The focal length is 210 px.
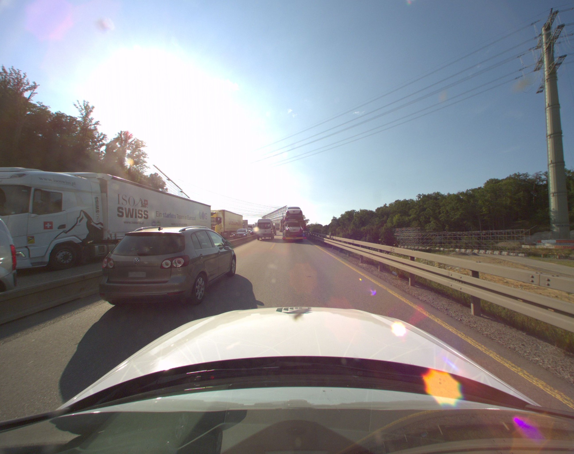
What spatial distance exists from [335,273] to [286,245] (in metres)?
11.3

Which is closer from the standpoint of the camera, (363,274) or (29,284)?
(29,284)

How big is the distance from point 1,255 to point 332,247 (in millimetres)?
14579

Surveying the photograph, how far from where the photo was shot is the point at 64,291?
4.50 metres

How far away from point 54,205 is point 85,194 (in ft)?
3.73

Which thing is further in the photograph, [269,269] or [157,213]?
[157,213]

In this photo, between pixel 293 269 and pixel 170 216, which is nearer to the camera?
pixel 293 269

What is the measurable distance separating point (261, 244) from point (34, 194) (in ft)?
48.6

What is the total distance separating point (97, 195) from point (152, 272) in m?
8.86

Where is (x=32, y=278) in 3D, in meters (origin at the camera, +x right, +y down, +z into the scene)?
(-5.34, 1.07, 4.44)

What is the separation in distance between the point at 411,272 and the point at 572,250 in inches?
4602

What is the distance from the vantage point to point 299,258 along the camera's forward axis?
10.6m

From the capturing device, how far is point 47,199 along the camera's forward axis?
729 cm

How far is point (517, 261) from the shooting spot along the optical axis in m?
59.7

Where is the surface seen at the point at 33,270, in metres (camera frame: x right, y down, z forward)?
(-5.37, 0.91, 4.48)

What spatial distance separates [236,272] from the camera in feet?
24.4

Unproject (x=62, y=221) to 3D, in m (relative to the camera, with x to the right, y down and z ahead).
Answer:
(-8.52, -0.16, 8.02)

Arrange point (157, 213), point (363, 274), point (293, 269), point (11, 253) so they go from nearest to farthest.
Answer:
point (11, 253)
point (363, 274)
point (293, 269)
point (157, 213)

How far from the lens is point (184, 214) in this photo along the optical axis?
1746 cm

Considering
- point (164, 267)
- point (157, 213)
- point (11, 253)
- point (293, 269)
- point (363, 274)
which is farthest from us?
point (157, 213)

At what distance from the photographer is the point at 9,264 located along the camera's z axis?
4064 millimetres

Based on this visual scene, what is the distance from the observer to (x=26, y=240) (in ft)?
14.5

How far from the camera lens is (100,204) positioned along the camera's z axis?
9.62m
